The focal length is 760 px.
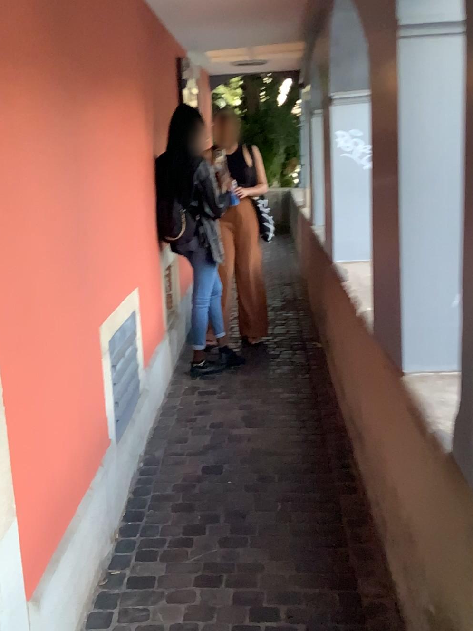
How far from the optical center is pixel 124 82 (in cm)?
330

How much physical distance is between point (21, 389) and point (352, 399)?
2.22 m

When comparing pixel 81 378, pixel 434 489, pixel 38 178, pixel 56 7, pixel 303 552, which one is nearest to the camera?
pixel 434 489

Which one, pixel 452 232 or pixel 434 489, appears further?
pixel 452 232

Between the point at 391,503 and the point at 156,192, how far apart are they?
7.94ft

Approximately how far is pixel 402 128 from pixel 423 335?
59 centimetres

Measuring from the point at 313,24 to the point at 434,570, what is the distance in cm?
376

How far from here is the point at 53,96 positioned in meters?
2.16

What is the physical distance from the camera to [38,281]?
6.59ft

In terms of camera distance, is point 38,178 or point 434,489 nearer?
point 434,489

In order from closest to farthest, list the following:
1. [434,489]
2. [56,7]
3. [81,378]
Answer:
[434,489] < [56,7] < [81,378]

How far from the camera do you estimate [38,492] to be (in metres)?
1.98

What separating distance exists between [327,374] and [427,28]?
2.69 meters

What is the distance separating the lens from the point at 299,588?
2.43 m

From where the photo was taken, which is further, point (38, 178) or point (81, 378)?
point (81, 378)

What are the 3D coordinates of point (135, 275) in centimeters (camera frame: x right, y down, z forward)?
(-47, -19, 351)

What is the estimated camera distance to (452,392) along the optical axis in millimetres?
1897

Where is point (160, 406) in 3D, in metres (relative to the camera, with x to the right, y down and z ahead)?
(-0.42, 0.50, 4.12)

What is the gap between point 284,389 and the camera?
171 inches

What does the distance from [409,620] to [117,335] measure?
156 cm

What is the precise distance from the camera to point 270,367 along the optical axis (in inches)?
187

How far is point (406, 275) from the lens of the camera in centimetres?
231

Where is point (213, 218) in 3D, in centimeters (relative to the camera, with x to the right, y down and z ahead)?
(-14, -59, 456)
